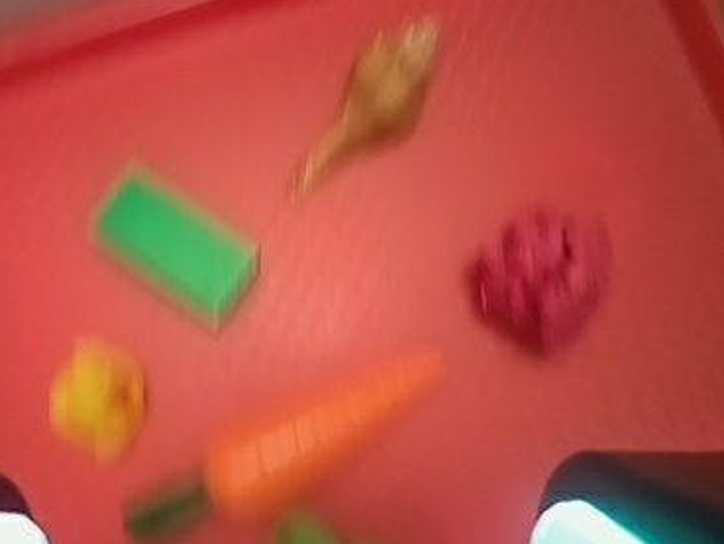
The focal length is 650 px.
* **grip width for the green block:** 3.5 centimeters
* **the green block estimated length:** 6.6 centimeters
* **the orange carrot depth estimate:** 23.8 centimeters
